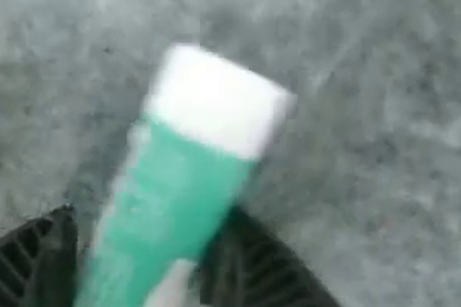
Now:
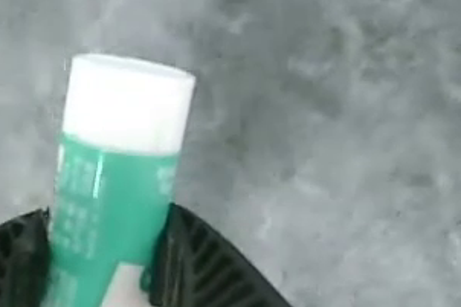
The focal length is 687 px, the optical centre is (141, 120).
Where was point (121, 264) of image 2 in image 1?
moved
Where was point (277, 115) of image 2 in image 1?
out of view
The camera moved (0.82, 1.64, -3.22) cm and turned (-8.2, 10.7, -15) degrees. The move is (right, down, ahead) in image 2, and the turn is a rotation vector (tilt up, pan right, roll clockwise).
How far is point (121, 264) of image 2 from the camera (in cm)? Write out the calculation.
Same point in image 1: it moved, so can't triangulate
Depth ≈ 12.0 cm
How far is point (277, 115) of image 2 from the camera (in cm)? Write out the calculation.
Same point in image 1: out of view, so can't triangulate
Depth ≈ 15.8 cm
